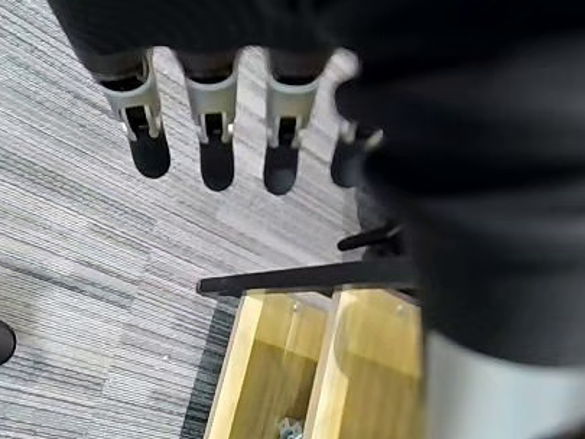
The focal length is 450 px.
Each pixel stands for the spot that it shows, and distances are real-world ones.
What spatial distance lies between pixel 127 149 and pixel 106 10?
64.1cm

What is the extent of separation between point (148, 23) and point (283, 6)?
0.085 ft

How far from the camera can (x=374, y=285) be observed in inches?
17.06

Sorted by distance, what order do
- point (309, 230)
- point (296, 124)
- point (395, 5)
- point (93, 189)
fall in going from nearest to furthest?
point (395, 5) → point (296, 124) → point (93, 189) → point (309, 230)

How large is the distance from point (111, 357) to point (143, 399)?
79 millimetres

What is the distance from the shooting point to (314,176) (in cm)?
89.5

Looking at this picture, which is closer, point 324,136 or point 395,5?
point 395,5

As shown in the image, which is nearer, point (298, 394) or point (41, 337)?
point (41, 337)

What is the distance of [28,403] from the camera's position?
55.3 centimetres

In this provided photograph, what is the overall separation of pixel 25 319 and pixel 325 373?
0.386m

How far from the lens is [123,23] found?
0.080 m

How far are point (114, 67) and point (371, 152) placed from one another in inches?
3.31

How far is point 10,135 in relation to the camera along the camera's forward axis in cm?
58.9

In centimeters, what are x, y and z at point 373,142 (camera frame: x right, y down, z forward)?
(2.3, -2.1, 13.1)

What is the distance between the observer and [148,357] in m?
0.651

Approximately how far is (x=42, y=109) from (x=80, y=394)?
38.4 cm

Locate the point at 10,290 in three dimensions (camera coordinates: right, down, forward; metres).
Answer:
(-0.351, 0.090, 0.561)

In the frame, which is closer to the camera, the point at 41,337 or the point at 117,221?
the point at 41,337

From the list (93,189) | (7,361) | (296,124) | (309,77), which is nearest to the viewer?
(309,77)

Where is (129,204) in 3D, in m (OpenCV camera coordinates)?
(-0.237, -0.021, 0.668)

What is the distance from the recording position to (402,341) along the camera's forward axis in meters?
0.546

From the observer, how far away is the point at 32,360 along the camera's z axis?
0.564 m

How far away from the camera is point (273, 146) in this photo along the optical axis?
0.548ft
